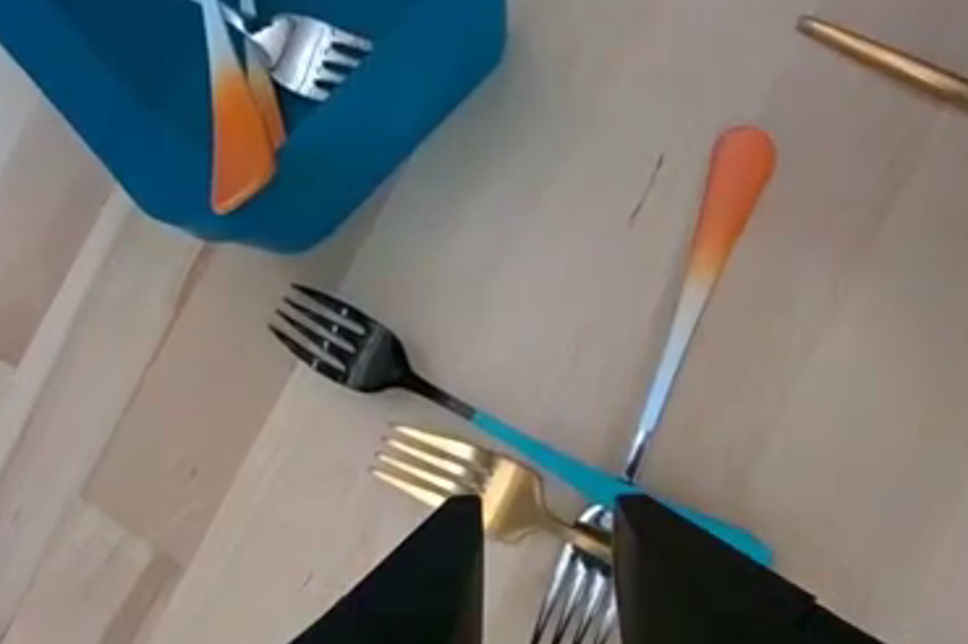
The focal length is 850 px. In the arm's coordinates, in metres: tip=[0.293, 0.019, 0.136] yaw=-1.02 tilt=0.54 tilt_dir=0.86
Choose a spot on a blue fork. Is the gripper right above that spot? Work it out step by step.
Blue fork: at (535, 451)
Where the gripper would land: (591, 524)
Gap right in the picture ≈ -0.016 m
Gap up in the picture ≈ 0.022 m
Picture right, in the arm's axes = (cos(yaw), sin(yaw)) = (cos(-1.02), sin(-1.02)) = (0.523, -0.852)
Picture up, in the arm's axes = (-sin(yaw), cos(yaw)) = (0.852, 0.523)
Move = gap right * picture right + gap up * picture up = -0.016 * (0.523, -0.852) + 0.022 * (0.852, 0.523) = (0.010, 0.025) m
Target = tip + move = (0.293, 0.019) + (0.010, 0.025) = (0.303, 0.044) m
Length of the move = sqrt(0.010^2 + 0.025^2) = 0.027 m
Lined up (within 0.02 m)? 0.027 >= 0.02, so no
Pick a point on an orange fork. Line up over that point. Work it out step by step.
Orange fork: at (684, 349)
Where the gripper would land: (591, 524)
Gap right in the picture ≈ 0.029 m
Gap up in the picture ≈ 0.051 m
Picture right, in the arm's axes = (cos(yaw), sin(yaw)) = (cos(-1.02), sin(-1.02)) = (0.523, -0.852)
Picture up, in the arm's axes = (-sin(yaw), cos(yaw)) = (0.852, 0.523)
Move = gap right * picture right + gap up * picture up = 0.029 * (0.523, -0.852) + 0.051 * (0.852, 0.523) = (0.059, 0.002) m
Target = tip + move = (0.293, 0.019) + (0.059, 0.002) = (0.352, 0.021) m
Length of the move = sqrt(0.059^2 + 0.002^2) = 0.059 m
Lined up before the move (within 0.02 m)? 0.059 >= 0.02, so no
